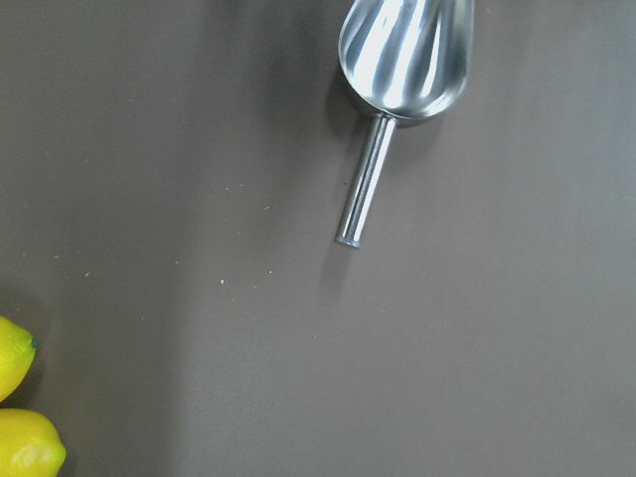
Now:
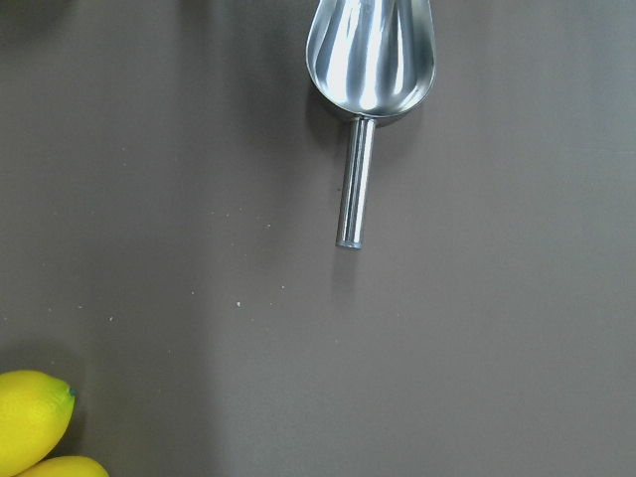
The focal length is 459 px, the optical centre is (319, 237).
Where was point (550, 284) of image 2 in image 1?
[535, 316]
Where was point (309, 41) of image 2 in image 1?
[345, 25]
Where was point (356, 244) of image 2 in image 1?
[355, 243]
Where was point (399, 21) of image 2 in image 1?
[439, 24]
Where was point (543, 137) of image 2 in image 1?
[556, 169]
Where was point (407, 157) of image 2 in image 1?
[420, 164]
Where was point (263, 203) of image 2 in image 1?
[266, 183]
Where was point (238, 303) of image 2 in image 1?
[222, 281]
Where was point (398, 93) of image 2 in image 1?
[425, 97]
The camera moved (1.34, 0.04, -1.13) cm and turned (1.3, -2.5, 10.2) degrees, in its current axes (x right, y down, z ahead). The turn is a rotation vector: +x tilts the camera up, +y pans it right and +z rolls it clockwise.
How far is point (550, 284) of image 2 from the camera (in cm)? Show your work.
In image 1: (535, 316)
Lens distortion: small
Without the rotation = (535, 316) rotated by (-1.3, 2.5, -10.2) degrees = (573, 286)
Shift in x = 573 − 550 = 23 px
Pixels from centre = 573 − 319 = 254 px
Depth = (focal length × move right − pixels from centre × move ahead) / shift = (459 × 1.34 − 254 × (-1.13)) / 23 = (615.06 − (-287.02)) / 23 = 902.08 / 23 = 39.2 cm
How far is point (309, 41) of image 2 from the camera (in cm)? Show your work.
In image 1: (345, 25)
Lens distortion: small
Without the rotation = (345, 25) rotated by (-1.3, 2.5, -10.2) degrees = (328, 34)
Shift in x = 328 − 309 = 19 px
Pixels from centre = 328 − 319 = 9 px
Depth = (focal length × move right − pixels from centre × move ahead) / shift = (459 × 1.34 − 9 × (-1.13)) / 19 = (615.06 − (-10.17)) / 19 = 625.23 / 19 = 32.9 cm
